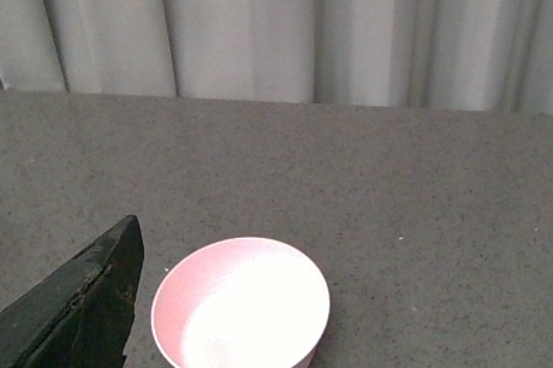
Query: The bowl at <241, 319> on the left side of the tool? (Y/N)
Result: Y
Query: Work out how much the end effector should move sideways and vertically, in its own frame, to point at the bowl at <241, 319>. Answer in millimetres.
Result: left: 66 millimetres, down: 290 millimetres
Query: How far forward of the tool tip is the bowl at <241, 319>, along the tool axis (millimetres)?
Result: 215 millimetres
